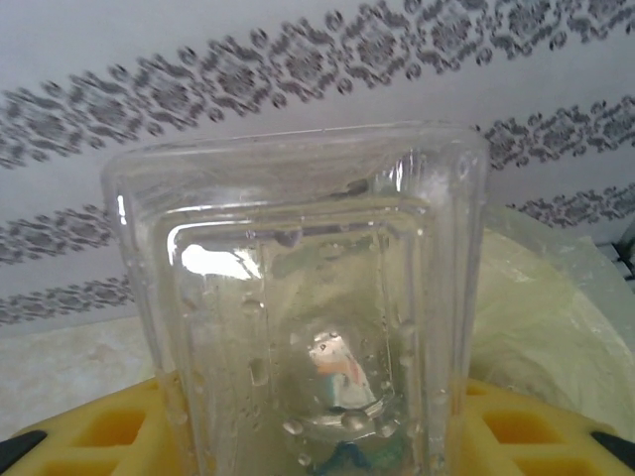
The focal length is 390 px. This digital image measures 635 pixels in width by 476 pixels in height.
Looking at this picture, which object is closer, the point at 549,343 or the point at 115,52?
the point at 549,343

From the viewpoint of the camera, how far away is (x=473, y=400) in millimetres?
74

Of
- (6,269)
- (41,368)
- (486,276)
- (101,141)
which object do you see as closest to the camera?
(486,276)

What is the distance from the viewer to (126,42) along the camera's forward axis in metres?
0.298

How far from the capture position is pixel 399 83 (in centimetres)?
34.3

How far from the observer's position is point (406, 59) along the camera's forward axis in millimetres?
326

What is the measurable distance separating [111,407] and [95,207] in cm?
42.2

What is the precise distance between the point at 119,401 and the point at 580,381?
24.1cm

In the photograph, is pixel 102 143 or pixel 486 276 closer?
pixel 486 276

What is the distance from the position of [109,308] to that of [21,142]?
313mm

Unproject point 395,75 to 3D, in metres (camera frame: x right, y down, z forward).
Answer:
(0.067, -0.144, 0.337)

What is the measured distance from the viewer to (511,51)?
1.070ft

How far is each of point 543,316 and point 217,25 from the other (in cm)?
30.3

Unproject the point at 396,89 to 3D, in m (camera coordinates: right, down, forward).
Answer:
(0.070, -0.136, 0.347)

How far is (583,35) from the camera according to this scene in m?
0.320

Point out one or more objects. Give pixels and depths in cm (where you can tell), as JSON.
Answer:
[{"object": "pale yellow bag", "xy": [556, 327], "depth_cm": 22.4}, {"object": "clear square plastic bottle", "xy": [298, 297]}]

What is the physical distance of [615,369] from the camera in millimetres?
190

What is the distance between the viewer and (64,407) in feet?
1.805
